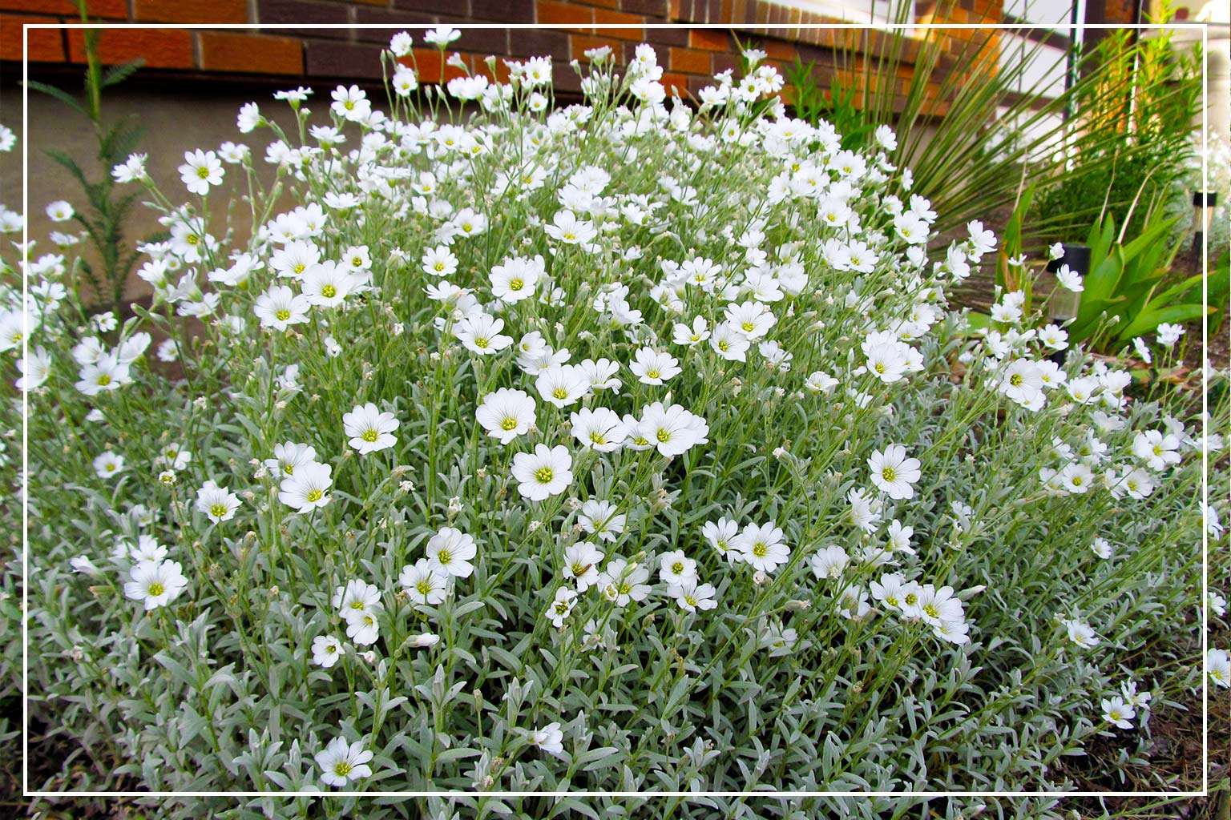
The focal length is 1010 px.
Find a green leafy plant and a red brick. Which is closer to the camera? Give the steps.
Green leafy plant: pixel (1135, 287), depth ≈ 184.3 cm
Red brick: pixel (138, 47), depth ≈ 162.0 cm
Comparison: 162.0 < 184.3
Closer to the camera: red brick
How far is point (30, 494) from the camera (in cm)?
115.0
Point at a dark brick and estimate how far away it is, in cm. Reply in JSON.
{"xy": [342, 60], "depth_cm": 178.0}
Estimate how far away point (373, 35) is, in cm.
181.3
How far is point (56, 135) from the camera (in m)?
1.559
